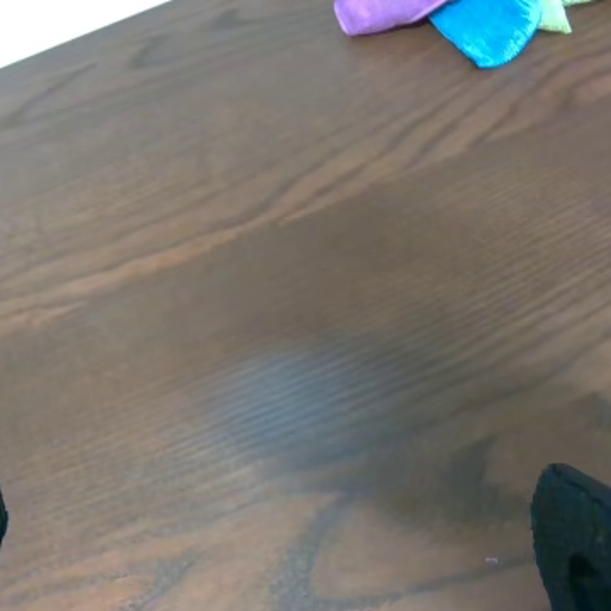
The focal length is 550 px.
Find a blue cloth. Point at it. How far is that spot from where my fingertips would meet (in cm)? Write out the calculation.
Where the fingertips would meet: pixel (258, 505), depth ~ 9.5 cm
Blue cloth: pixel (489, 26), depth ~ 42.4 cm
Forward = object depth - fingertip depth = 42.4 - 9.5 = 32.9 cm
Right of the fingertips ~ 17.9 cm
Down from the fingertips ~ -25.0 cm
Total distance = sqrt(forward**2 + right**2 + down**2) = sqrt(32.9**2 + 17.9**2 + (-25.0)**2) = 45.0 cm
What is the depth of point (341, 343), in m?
0.318
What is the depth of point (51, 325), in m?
0.369
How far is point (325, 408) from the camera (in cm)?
29.8
